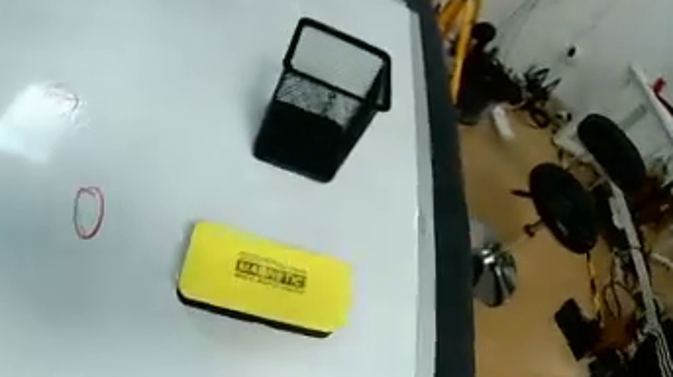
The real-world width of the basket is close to 69mm.
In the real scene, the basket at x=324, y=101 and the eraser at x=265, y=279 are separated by 124mm, point to point.
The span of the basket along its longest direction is 119mm.
